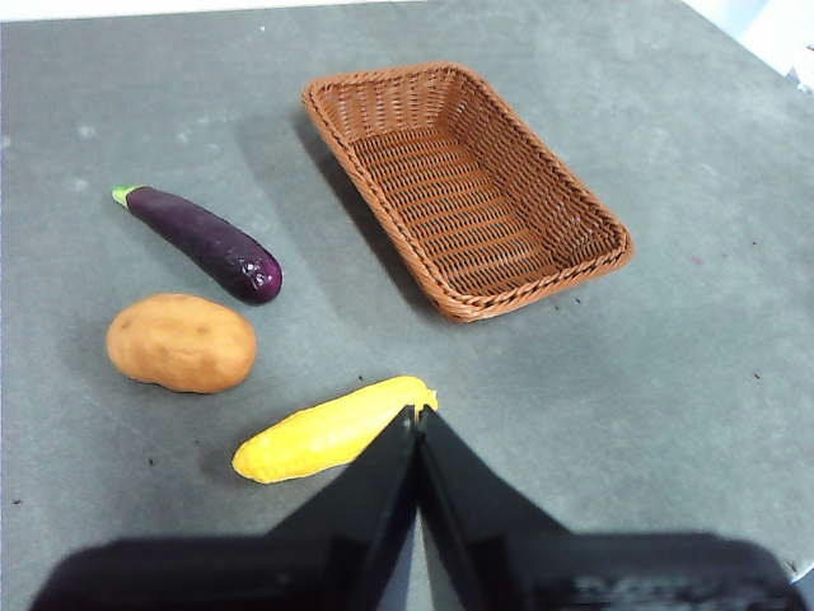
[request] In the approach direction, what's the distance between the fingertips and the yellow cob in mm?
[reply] 195 mm
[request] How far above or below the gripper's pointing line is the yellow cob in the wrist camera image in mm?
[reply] down: 127 mm
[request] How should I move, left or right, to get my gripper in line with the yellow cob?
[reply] left
